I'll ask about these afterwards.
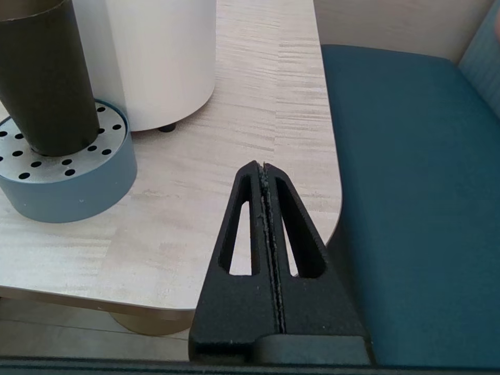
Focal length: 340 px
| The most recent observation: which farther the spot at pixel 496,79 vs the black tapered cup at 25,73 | the spot at pixel 496,79 |
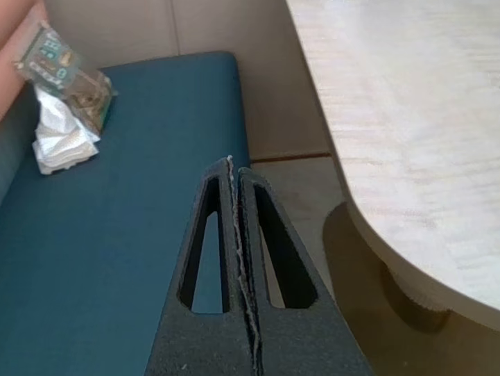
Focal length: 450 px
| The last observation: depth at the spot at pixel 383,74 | 58.4 centimetres |
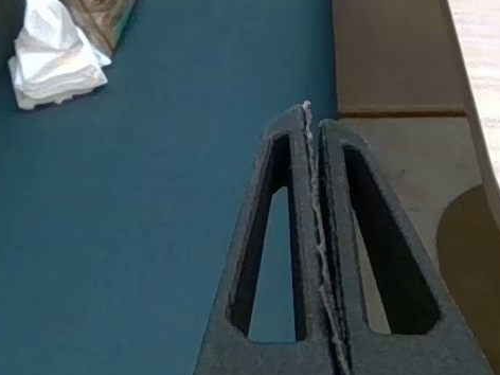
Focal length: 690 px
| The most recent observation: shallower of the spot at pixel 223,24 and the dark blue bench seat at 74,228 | the dark blue bench seat at 74,228 |
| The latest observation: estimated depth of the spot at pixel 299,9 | 122.8 centimetres |
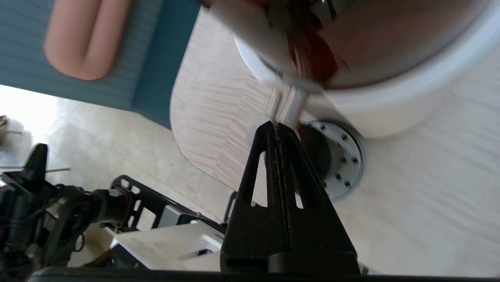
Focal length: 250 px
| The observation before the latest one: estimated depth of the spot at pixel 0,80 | 112.9 centimetres |
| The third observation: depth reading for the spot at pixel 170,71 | 110.7 centimetres |
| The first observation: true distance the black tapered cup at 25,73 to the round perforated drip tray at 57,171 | 7.7 centimetres |
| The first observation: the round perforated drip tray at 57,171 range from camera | 25.3 centimetres |
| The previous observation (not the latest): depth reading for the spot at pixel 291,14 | 121.6 centimetres |
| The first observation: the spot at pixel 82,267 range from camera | 25.2 centimetres |
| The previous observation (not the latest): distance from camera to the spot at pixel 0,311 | 76.7 centimetres |
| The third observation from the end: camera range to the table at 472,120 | 49.6 centimetres |
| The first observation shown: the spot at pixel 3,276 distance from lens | 24.1 centimetres |
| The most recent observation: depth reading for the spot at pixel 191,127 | 56.0 centimetres |
